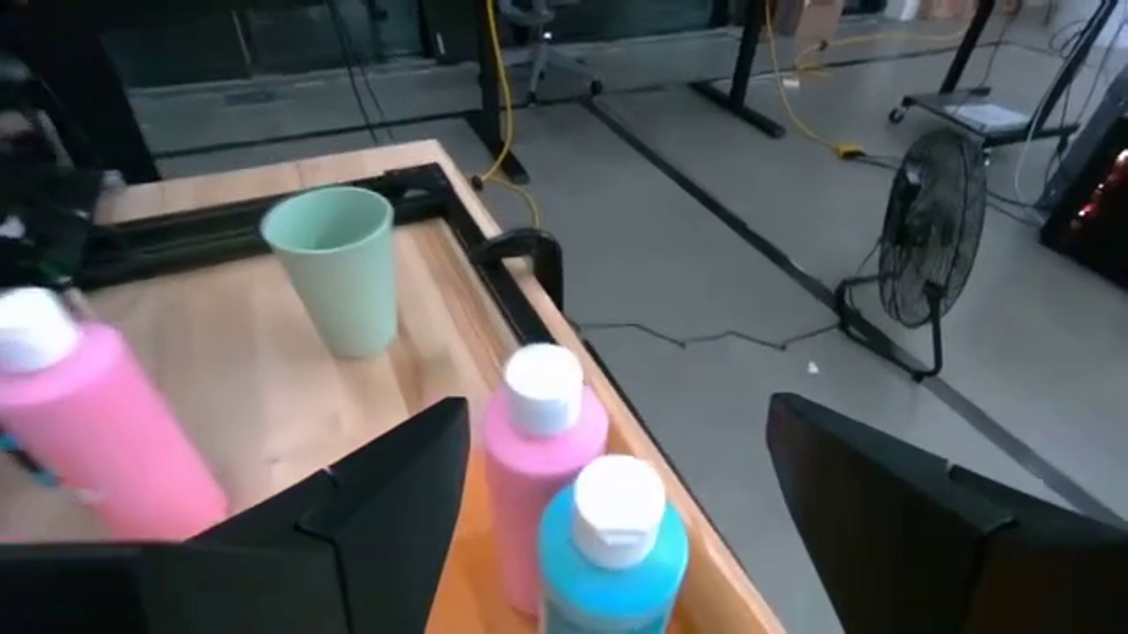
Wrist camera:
**Question:** Reading the image from its left edge, does the mint-green cup come later than the pink bottle @ [89, 420]?
**Answer:** Yes.

**Question:** If a scanner moves across this frame right to left, which of the pink bottle @ [89, 420] or the mint-green cup gets scanned earlier?
**Answer:** The mint-green cup.

